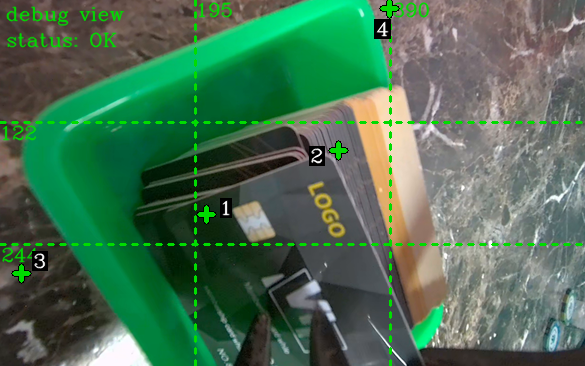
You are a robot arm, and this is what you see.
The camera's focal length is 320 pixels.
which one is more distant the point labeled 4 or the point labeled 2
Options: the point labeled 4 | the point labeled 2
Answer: the point labeled 4
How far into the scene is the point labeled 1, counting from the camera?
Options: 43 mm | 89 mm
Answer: 89 mm
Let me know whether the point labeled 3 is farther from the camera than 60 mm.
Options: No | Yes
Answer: Yes
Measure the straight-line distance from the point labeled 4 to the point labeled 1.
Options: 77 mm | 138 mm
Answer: 138 mm
